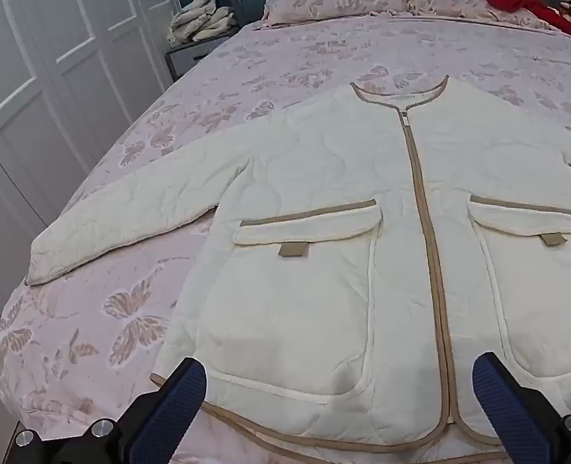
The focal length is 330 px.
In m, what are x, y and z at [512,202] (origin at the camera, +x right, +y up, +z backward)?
(0.257, 0.040, -0.310)

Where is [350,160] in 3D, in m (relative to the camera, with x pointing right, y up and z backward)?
(0.085, 0.098, -0.429)

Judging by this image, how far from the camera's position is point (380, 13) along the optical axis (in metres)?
1.188

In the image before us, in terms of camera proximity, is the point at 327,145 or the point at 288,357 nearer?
the point at 288,357

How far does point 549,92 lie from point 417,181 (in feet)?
1.800

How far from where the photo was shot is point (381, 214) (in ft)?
1.125

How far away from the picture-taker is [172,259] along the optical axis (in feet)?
1.332

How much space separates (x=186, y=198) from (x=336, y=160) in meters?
0.220

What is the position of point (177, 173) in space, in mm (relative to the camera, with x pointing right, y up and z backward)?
(-178, 96, -510)

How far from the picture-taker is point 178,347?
0.281m

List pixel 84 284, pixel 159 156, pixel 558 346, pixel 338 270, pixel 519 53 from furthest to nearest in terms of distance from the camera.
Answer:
1. pixel 519 53
2. pixel 159 156
3. pixel 84 284
4. pixel 338 270
5. pixel 558 346

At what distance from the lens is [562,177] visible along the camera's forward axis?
0.315 metres

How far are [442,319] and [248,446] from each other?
0.198 metres

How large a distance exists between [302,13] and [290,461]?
5.168 feet

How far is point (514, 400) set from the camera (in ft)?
0.212

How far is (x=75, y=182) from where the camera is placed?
121.2 centimetres

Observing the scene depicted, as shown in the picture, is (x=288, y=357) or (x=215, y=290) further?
(x=215, y=290)

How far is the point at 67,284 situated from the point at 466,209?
21.99 inches

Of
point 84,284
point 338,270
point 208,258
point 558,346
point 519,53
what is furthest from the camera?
point 519,53

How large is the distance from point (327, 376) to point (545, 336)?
0.616 feet

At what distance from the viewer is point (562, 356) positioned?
0.180m

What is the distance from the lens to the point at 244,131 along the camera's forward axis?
546mm
